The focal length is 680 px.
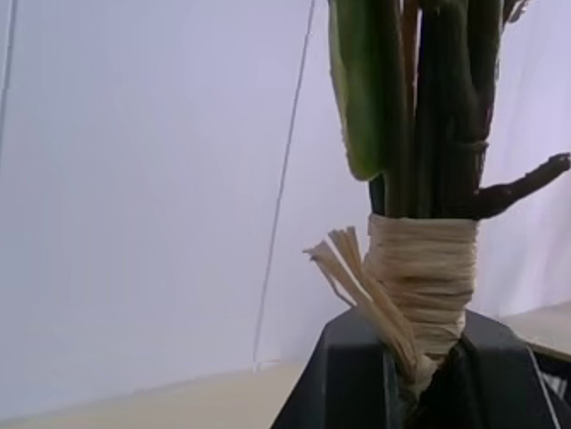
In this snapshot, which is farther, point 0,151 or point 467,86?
point 0,151

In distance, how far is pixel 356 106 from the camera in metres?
0.080

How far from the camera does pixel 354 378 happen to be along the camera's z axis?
67 millimetres

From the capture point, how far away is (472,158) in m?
0.079

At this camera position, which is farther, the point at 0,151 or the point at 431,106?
the point at 0,151

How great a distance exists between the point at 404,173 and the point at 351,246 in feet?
0.036

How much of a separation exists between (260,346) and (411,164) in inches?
30.00

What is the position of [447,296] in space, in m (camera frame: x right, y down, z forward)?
(0.019, 0.010, 0.077)

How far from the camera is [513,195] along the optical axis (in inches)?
3.30

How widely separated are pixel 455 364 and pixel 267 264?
736 millimetres

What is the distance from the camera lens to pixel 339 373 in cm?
6.7

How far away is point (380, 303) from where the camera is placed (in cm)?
7.6

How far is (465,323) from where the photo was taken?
7.9 centimetres

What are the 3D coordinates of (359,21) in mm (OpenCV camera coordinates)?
(9, -22, 79)

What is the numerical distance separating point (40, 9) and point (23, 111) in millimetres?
79

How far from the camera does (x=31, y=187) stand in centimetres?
56.9

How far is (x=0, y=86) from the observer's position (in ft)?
1.773

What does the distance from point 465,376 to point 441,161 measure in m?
0.026

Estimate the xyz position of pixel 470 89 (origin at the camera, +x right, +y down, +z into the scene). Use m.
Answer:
(0.021, -0.014, 0.078)

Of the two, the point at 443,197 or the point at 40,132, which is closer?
the point at 443,197
